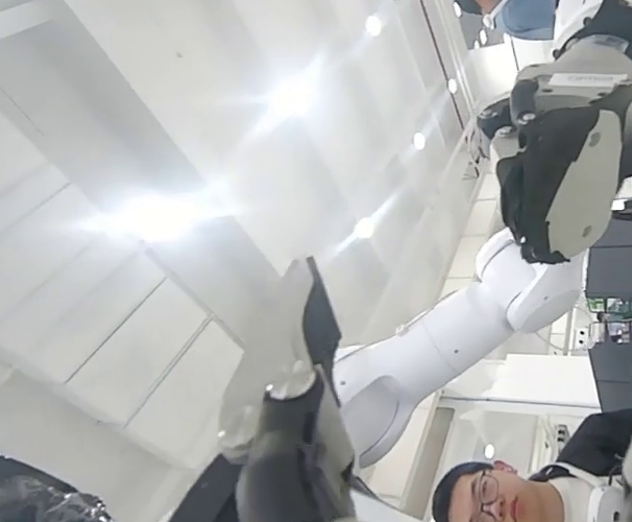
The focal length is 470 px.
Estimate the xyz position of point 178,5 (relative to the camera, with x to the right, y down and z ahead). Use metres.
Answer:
(-0.929, -1.933, 4.044)

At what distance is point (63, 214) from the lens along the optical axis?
3.751 m

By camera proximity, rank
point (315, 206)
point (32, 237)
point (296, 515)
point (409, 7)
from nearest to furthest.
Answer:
1. point (296, 515)
2. point (32, 237)
3. point (315, 206)
4. point (409, 7)

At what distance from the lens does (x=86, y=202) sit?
382.9 centimetres

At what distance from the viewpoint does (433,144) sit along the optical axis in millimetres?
5978

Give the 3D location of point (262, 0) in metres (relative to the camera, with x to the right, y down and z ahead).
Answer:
(-0.402, -2.306, 4.465)

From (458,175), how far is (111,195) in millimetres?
4035

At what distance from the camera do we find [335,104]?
16.189ft

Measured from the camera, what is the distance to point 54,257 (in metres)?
3.722

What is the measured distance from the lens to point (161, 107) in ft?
12.906

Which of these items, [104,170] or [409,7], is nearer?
[104,170]

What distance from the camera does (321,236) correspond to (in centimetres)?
477.5

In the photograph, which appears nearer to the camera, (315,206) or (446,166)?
(315,206)

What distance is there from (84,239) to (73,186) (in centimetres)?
35.3

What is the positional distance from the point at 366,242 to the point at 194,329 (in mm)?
1835

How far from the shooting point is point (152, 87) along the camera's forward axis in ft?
12.775

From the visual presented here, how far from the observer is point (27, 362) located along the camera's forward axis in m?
3.652

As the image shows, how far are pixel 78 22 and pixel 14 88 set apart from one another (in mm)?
566

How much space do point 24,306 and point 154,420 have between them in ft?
3.853

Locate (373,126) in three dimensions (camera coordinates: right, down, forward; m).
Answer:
(0.673, -1.503, 5.273)

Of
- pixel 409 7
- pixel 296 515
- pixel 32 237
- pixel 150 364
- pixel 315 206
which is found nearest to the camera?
pixel 296 515

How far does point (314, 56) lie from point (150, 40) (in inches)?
57.57
